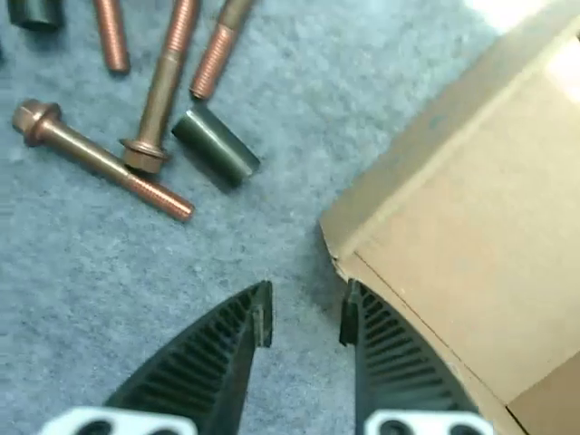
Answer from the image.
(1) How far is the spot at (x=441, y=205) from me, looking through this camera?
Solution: 0.190 m
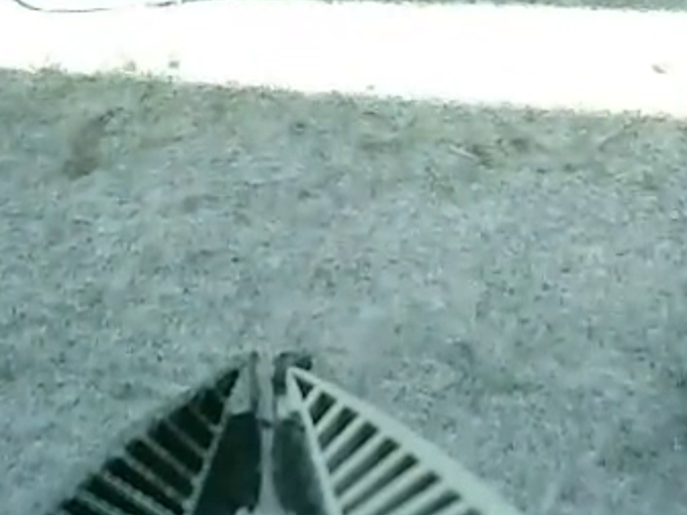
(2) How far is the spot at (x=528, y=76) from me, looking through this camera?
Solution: 0.301 m
